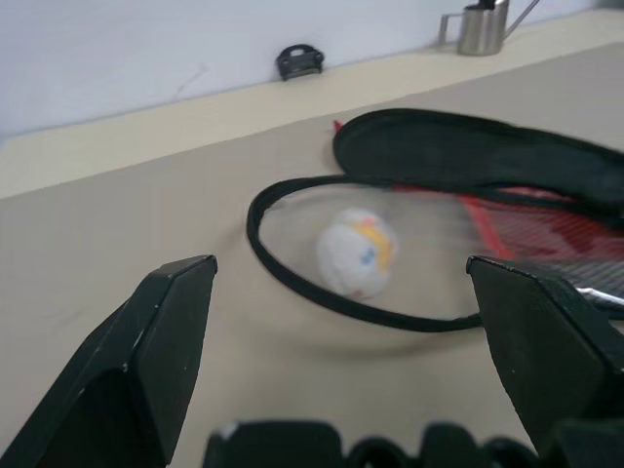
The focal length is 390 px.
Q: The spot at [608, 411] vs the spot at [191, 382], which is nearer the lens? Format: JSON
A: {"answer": "spot at [608, 411]"}
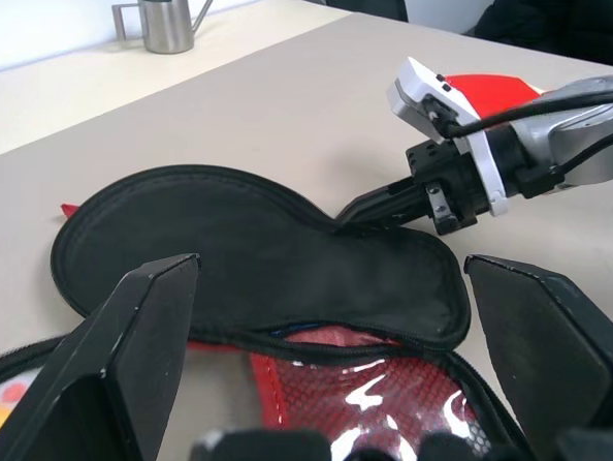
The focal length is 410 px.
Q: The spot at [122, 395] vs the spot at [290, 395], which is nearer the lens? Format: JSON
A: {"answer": "spot at [122, 395]"}
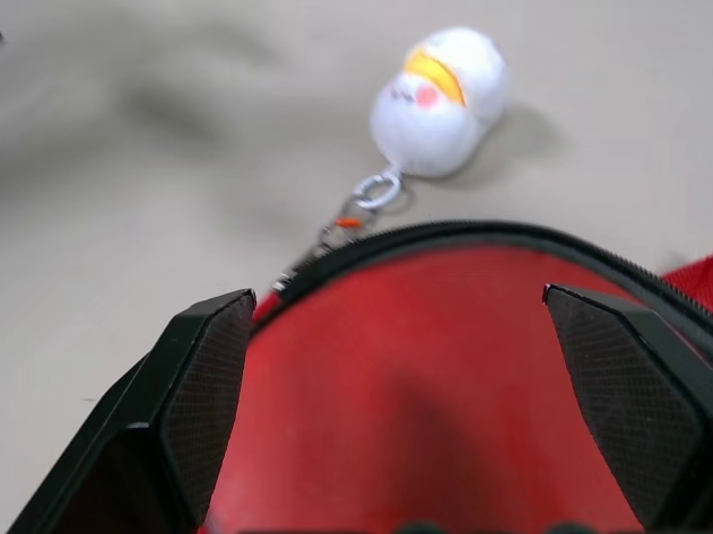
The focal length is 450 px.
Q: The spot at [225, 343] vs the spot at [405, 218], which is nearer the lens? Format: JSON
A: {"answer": "spot at [225, 343]"}
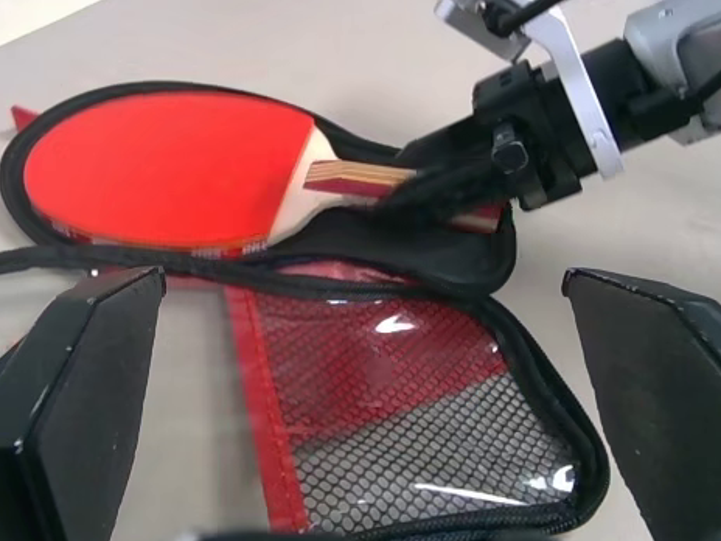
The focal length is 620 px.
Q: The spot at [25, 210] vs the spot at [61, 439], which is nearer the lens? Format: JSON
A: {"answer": "spot at [61, 439]"}
